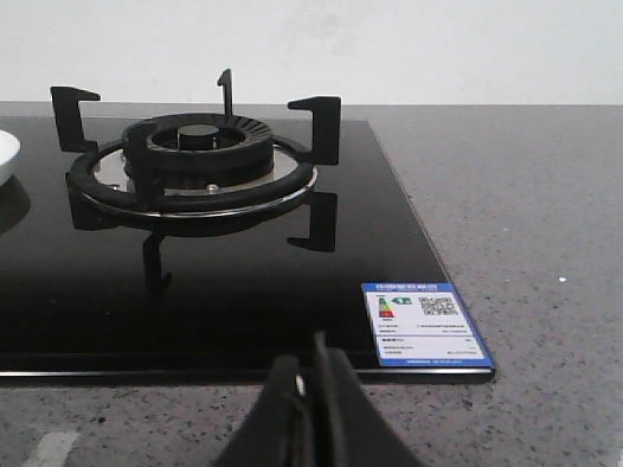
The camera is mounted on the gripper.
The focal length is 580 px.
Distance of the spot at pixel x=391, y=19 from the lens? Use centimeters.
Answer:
66.5 centimeters.
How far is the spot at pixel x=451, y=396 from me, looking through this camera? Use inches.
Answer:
9.1 inches.
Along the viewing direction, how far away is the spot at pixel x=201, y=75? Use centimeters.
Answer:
67.7 centimeters.
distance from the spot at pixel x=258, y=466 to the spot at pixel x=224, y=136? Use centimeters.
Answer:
40.9 centimeters.
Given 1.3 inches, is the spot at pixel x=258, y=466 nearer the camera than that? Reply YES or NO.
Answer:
NO.
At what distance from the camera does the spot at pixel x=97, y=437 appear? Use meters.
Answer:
0.206 meters.
